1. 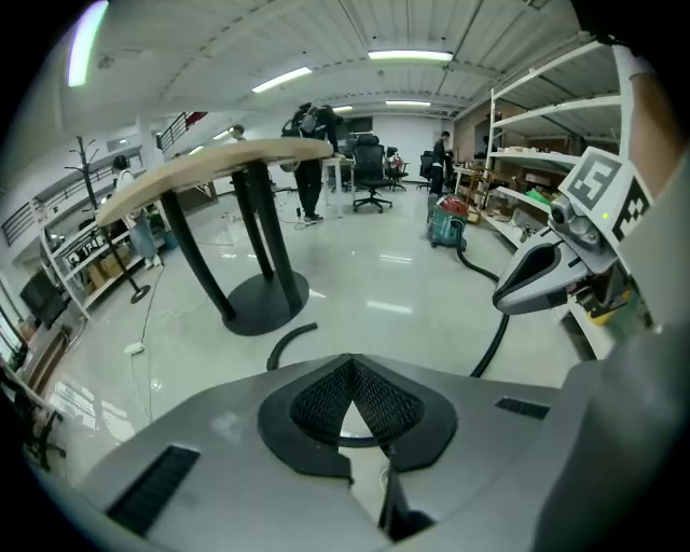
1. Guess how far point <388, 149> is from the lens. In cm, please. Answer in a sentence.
Point <388, 149> sits 376 cm from the camera.
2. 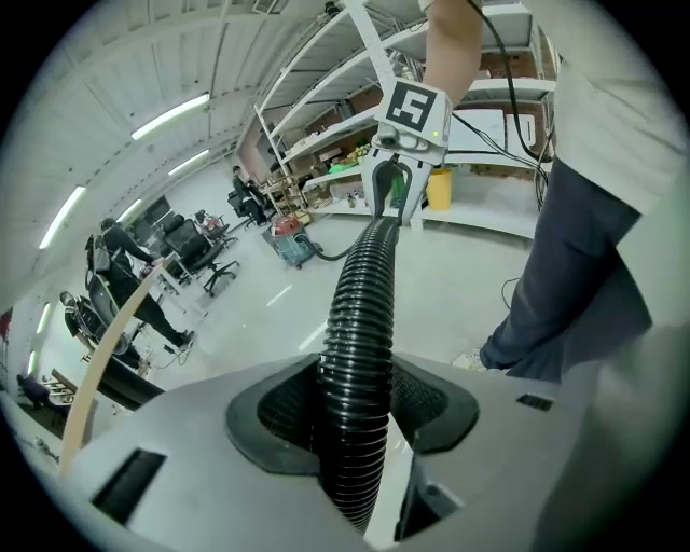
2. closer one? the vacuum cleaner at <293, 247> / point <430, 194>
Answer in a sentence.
Of point <430, 194> and the vacuum cleaner at <293, 247>, the one nearer the lens is point <430, 194>.
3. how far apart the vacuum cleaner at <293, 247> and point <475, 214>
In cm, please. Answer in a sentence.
Taking depth into account, the vacuum cleaner at <293, 247> and point <475, 214> are 152 cm apart.
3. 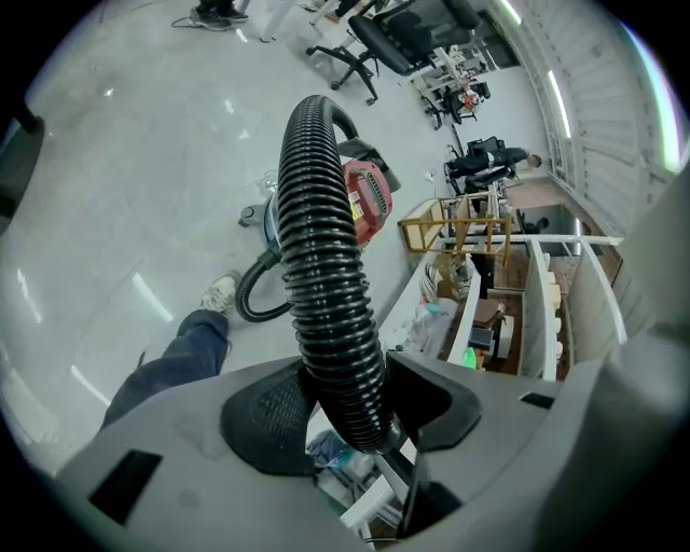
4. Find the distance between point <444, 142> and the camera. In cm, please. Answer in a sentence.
Point <444, 142> sits 248 cm from the camera.
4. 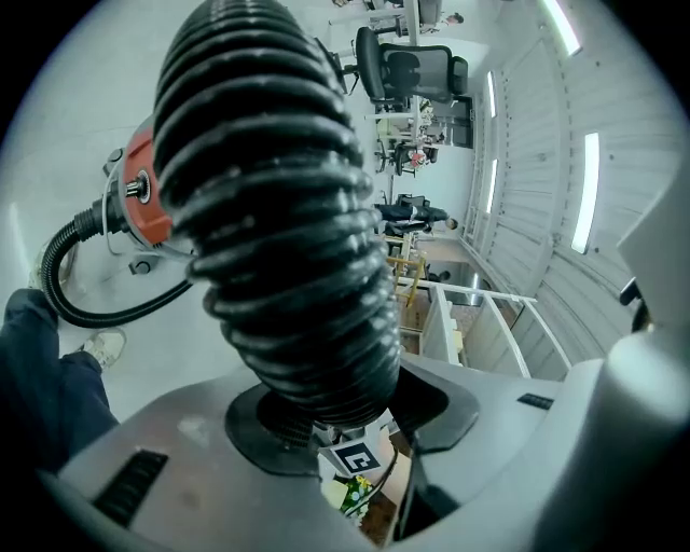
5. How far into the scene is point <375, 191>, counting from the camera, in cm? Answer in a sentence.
In camera coordinates, point <375, 191> has a depth of 309 cm.
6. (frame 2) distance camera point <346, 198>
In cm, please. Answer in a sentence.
Relative to the camera, point <346, 198> sits at a depth of 200 cm.
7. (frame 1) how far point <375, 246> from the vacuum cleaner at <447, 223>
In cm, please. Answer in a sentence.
The estimated distance from the vacuum cleaner at <447, 223> to point <375, 246> is 67 cm.
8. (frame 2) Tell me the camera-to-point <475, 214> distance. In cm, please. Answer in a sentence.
The estimated depth of point <475, 214> from the camera is 98 cm.
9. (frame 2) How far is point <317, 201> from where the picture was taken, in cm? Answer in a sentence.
Point <317, 201> sits 232 cm from the camera.
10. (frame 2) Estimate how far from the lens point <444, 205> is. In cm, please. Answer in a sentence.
The distance from the camera to point <444, 205> is 108 cm.
